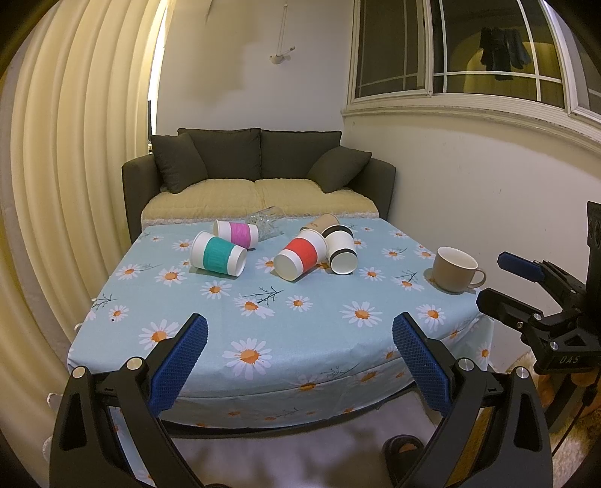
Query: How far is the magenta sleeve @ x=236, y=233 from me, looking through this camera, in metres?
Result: 0.465 metres
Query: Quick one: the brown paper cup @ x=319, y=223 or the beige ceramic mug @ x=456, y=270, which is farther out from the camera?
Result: the brown paper cup
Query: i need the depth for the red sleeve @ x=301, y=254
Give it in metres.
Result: 0.404 metres
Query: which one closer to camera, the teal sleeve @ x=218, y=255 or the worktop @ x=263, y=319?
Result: the worktop
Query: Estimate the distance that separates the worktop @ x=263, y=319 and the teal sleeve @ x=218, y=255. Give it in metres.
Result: 0.142 metres
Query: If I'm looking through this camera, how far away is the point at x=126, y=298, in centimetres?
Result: 31.2 centimetres
